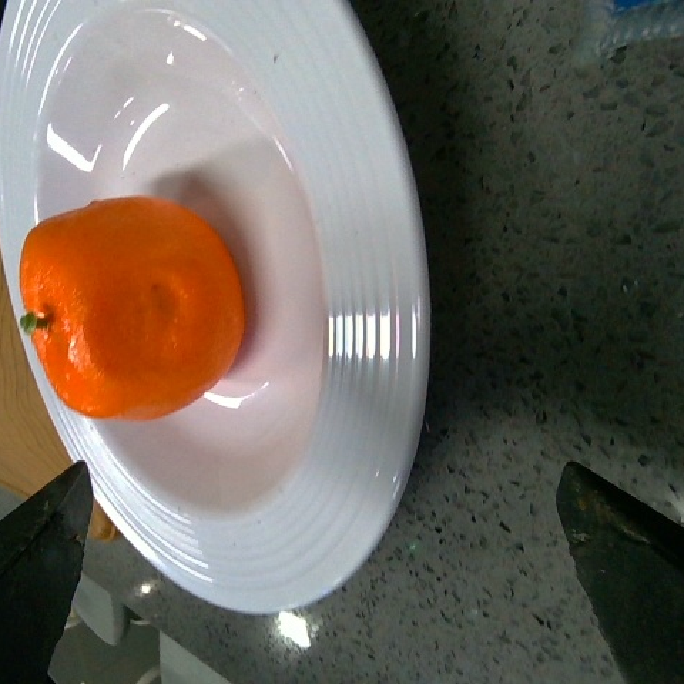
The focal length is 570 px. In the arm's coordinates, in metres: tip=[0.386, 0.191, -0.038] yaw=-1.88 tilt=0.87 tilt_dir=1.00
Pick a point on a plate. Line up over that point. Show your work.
Plate: at (379, 344)
Going straight down, the gripper lands at: (401, 432)
Offset right in the image ≈ -0.006 m
Offset up in the image ≈ 0.017 m
Image right, in the arm's axes = (cos(yaw), sin(yaw)) = (cos(-1.88), sin(-1.88)) = (-0.304, -0.953)
Image up, in the arm's axes = (-sin(yaw), cos(yaw)) = (0.953, -0.304)
Move = offset right × image right + offset up × image up = -0.006 × (-0.304, -0.953) + 0.017 × (0.953, -0.304) = (0.018, 0.001) m
Target = tip + move = (0.386, 0.191) + (0.018, 0.001) = (0.404, 0.192) m
Distance to move = √(0.018² + 0.001²) = 0.018 m
Already lined up (within 0.02 m)? 0.018 < 0.02, so yes
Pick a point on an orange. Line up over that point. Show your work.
Orange: at (134, 305)
Going straight down, the gripper lands at: (401, 432)
Offset right in the image ≈ -0.078 m
Offset up in the image ≈ 0.013 m
Image right, in the arm's axes = (cos(yaw), sin(yaw)) = (cos(-1.88), sin(-1.88)) = (-0.304, -0.953)
Image up, in the arm's axes = (-sin(yaw), cos(yaw)) = (0.953, -0.304)
Move = offset right × image right + offset up × image up = -0.078 × (-0.304, -0.953) + 0.013 × (0.953, -0.304) = (0.036, 0.070) m
Target = tip + move = (0.386, 0.191) + (0.036, 0.070) = (0.422, 0.261) m
Distance to move = √(0.036² + 0.070²) = 0.079 m
Already lined up (within 0.02 m)? 0.079 ≥ 0.02, so no
